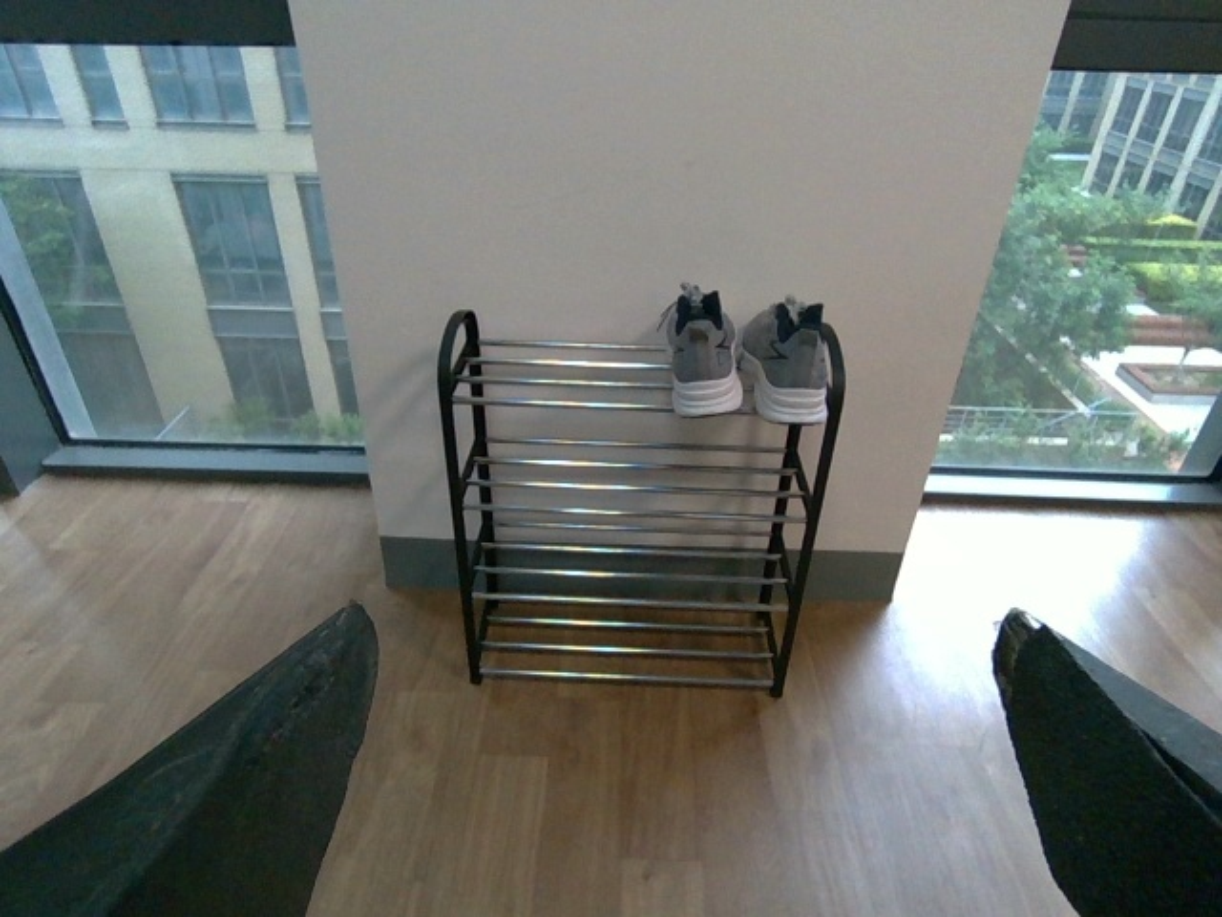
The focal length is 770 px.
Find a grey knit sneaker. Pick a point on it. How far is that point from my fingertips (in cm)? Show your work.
Where the fingertips would meet: at (677, 628), depth ≈ 10.2 cm
Grey knit sneaker: at (783, 339), depth ≈ 86.3 cm
Forward = object depth − fingertip depth = 86.3 − 10.2 = 76.1 cm
Right of the fingertips ≈ 18.7 cm
Down from the fingertips ≈ -16.6 cm
Total distance = √(forward² + right² + down²) = √(76.1² + 18.7² + (-16.6)²) = 80.1 cm
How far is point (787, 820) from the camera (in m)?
0.907
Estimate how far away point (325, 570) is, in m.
1.333
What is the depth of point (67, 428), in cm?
167.4
